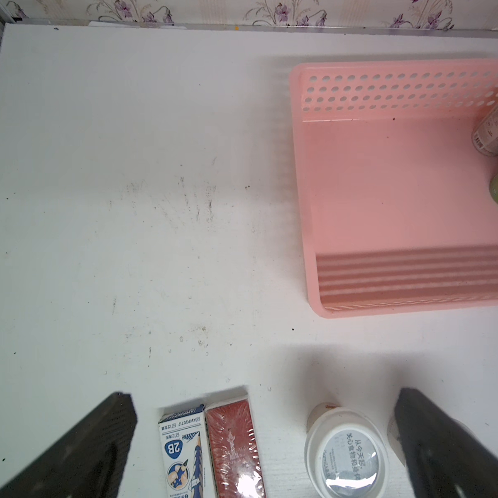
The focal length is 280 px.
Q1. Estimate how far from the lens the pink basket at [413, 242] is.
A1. 0.350 meters.

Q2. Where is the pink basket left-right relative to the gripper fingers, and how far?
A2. Right: 0.185 meters.

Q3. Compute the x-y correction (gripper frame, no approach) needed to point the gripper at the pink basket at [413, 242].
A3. Right: 0.185 meters, down: 0.067 meters.

